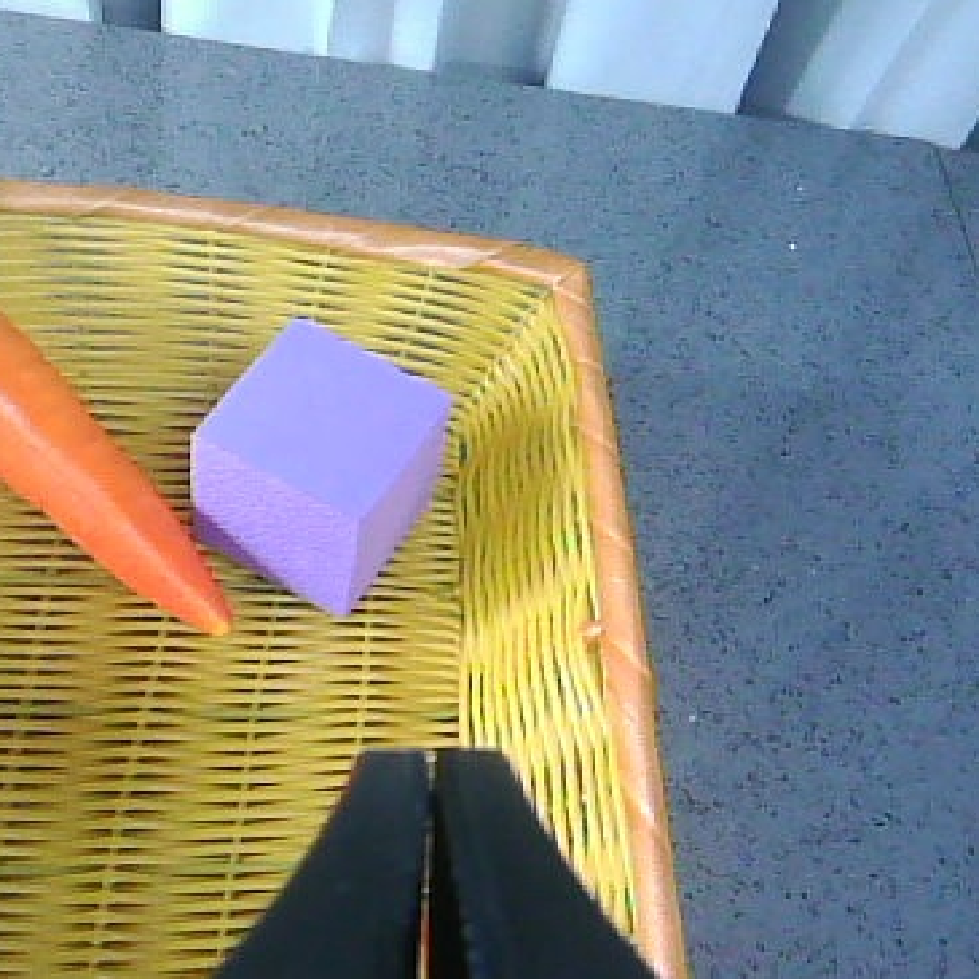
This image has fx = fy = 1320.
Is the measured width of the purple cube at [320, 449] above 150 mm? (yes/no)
No.
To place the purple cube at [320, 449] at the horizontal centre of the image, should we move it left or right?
right
